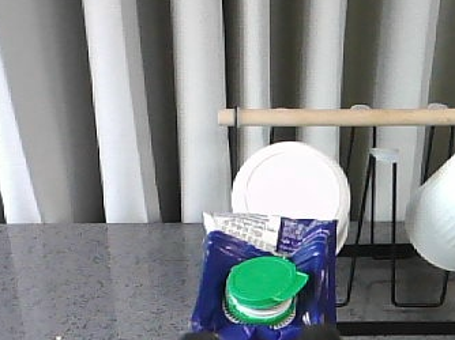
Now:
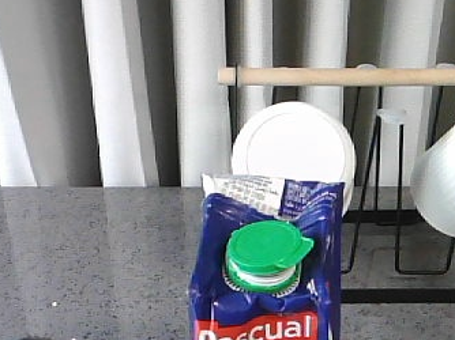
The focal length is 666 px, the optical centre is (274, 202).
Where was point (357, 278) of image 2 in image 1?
[355, 310]
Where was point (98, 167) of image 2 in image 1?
[102, 203]
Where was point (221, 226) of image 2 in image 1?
[221, 262]
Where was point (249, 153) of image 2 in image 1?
[248, 190]
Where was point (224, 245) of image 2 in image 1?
[223, 280]
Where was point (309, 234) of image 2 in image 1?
[304, 269]
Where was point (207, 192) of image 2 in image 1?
[208, 229]
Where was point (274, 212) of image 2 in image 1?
[271, 249]
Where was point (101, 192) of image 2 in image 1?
[104, 228]
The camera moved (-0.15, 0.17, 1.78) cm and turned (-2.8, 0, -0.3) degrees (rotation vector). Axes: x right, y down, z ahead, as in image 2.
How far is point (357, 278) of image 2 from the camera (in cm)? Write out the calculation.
Match in image 1: (355, 310)
Lens distortion: small
With the camera's turn undone = (355, 310) rotated by (2.8, 0, 0.3) degrees = (354, 277)
Disparity in x = 354 - 357 = -3 px, too small to triangulate
Estimated depth ≈ 56.4 cm
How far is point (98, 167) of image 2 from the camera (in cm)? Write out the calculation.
Match in image 1: (102, 203)
Lens distortion: small
With the camera's turn undone = (102, 203) rotated by (2.8, 0, 0.3) degrees = (102, 170)
Disparity in x = 102 - 98 = 4 px, too small to triangulate
Estimated depth ≈ 73.1 cm
